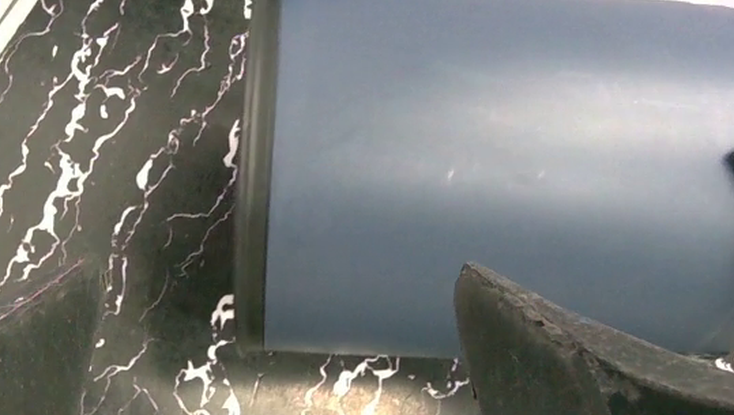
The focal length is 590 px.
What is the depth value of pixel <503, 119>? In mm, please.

271

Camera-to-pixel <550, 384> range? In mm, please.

106

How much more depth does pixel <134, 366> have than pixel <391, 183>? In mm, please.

141

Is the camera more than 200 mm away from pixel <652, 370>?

no

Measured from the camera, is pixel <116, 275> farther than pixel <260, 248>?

yes

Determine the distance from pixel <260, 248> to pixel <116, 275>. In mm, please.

209

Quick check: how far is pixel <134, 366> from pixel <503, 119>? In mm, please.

303

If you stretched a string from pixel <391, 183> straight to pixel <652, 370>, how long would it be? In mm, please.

180

